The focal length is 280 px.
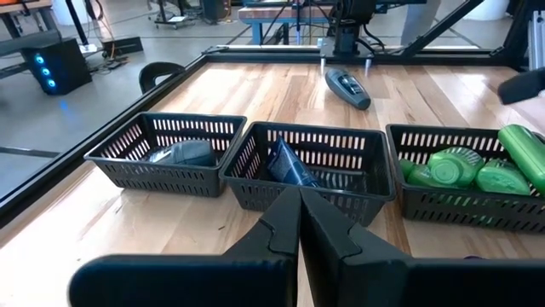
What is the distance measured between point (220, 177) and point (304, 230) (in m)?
0.18

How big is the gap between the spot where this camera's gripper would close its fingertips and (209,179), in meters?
0.20

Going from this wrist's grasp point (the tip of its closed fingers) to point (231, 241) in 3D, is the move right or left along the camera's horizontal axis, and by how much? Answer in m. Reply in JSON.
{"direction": "left", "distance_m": 0.052}

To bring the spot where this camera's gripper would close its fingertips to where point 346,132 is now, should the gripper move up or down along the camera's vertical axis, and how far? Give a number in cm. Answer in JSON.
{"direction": "up", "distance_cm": 4.7}

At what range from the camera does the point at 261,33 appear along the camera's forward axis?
1.84 meters

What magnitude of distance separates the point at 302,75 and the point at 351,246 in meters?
0.62

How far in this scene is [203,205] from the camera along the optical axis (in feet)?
1.01

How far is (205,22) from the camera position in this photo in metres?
6.03

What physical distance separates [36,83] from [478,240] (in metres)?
4.94

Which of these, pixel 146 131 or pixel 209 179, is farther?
pixel 146 131

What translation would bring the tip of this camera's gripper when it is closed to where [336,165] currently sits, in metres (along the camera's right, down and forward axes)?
(0.067, -0.008, 0.233)

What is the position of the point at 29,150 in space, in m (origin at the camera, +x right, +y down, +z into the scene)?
(-2.052, -0.049, 2.285)

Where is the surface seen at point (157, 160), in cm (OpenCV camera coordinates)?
(-13.5, 0.5, 31.8)

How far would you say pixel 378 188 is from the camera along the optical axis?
0.27 metres

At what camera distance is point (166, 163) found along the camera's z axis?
31.4cm

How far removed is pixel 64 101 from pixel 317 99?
143.16 inches

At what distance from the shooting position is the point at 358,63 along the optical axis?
2.258ft

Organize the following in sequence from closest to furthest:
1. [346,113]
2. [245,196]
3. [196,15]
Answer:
[245,196], [346,113], [196,15]

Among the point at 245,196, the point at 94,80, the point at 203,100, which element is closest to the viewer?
the point at 245,196

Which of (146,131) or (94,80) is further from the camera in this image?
(94,80)

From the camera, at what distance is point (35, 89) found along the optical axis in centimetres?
349.5

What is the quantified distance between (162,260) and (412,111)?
0.51m

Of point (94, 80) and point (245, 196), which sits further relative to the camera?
point (94, 80)

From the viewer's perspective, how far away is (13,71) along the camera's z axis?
3.62m

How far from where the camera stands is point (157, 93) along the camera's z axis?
55.8cm

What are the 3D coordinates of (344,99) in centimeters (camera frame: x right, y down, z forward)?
(12.8, -10.4, 50.2)

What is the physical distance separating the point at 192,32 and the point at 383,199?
6054 millimetres
